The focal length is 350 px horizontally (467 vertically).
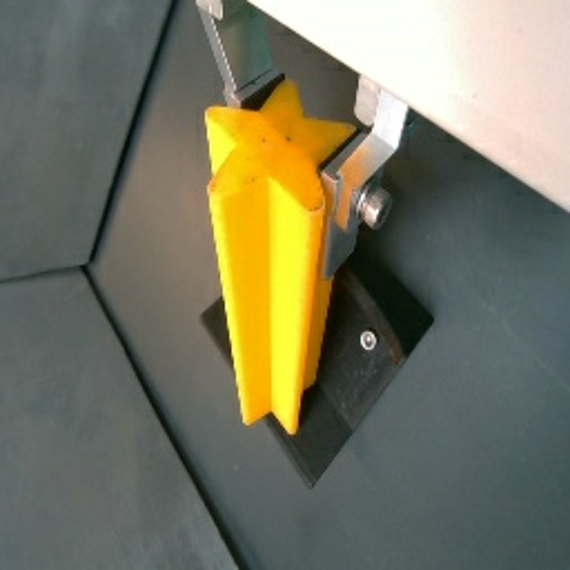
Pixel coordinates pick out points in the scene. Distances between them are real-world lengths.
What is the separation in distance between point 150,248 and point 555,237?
0.314 meters

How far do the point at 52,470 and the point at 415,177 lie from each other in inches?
14.26

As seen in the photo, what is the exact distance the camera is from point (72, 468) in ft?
1.056

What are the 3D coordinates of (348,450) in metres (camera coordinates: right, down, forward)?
(0.049, 0.088, 0.245)

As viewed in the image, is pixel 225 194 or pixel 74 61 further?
pixel 74 61

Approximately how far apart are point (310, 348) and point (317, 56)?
152mm

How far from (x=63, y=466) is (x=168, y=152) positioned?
241 millimetres

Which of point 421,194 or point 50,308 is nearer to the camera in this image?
point 421,194

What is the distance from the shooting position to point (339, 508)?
0.251 meters

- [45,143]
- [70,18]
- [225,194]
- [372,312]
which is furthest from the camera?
[45,143]

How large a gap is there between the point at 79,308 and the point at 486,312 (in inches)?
15.28

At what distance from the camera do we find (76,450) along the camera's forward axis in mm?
327

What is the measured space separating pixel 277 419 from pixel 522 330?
0.149 metres

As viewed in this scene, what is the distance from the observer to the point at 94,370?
0.357 m

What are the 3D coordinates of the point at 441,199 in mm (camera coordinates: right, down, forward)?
(96, -38, 202)

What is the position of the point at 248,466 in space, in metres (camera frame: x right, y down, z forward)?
(-0.026, 0.116, 0.294)

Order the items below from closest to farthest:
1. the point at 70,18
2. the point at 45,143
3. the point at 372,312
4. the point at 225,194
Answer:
the point at 225,194 → the point at 372,312 → the point at 70,18 → the point at 45,143

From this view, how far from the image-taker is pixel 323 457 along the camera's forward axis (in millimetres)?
226

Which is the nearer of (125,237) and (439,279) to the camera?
(439,279)

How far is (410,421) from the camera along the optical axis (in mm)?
220

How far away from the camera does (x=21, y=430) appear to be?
33.4cm

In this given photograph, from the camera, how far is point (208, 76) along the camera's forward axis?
0.943ft

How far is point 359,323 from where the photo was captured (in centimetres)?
22.6
